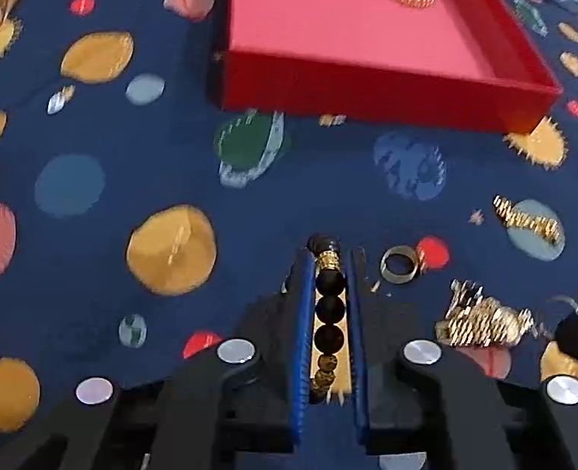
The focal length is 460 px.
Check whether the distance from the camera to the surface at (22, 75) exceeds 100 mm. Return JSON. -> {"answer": true}
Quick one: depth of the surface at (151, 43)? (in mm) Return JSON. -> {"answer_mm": 300}
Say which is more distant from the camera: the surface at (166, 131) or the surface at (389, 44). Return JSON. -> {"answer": "surface at (389, 44)"}
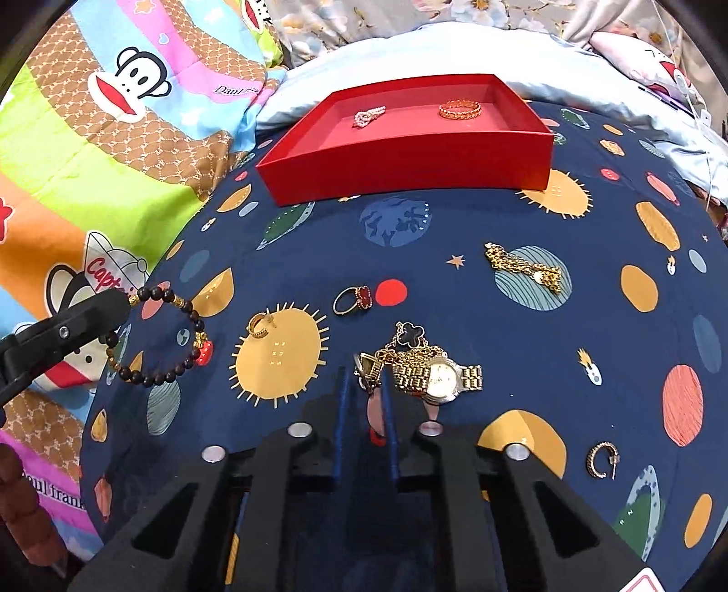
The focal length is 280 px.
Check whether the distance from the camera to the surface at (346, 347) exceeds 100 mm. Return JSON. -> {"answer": true}
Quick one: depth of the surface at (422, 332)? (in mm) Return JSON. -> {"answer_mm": 145}
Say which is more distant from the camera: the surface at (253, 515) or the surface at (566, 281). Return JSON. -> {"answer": "surface at (566, 281)"}
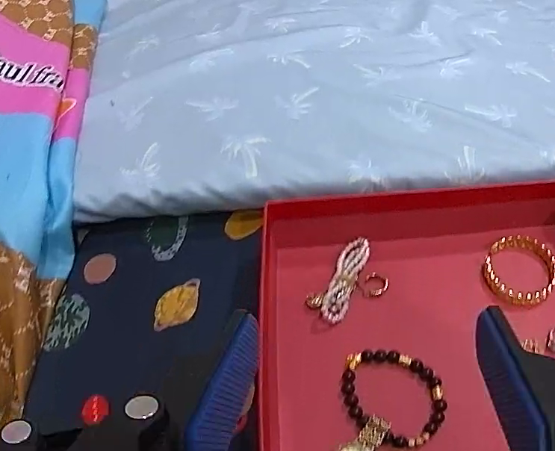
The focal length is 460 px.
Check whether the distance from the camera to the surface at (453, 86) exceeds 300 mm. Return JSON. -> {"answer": true}
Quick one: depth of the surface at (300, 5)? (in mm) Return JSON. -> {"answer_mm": 582}
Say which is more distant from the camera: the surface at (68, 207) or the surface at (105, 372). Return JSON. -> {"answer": "surface at (68, 207)"}
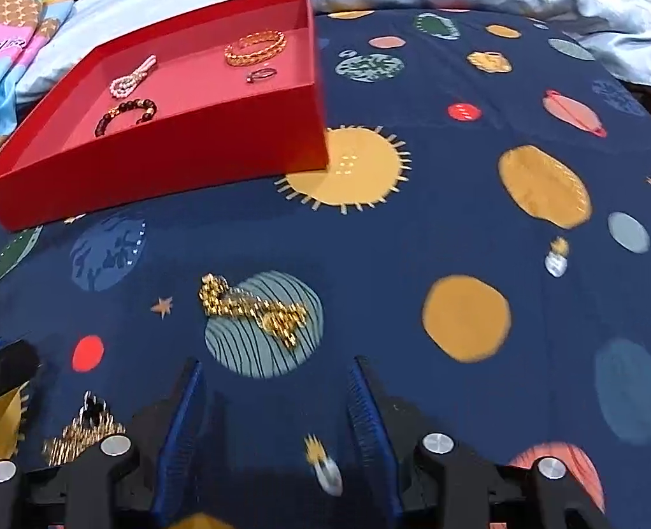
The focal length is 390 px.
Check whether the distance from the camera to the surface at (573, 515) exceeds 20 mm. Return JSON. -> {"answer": true}
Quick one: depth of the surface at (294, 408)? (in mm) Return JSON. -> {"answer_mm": 134}
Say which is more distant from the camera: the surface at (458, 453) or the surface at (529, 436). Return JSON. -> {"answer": "surface at (529, 436)"}
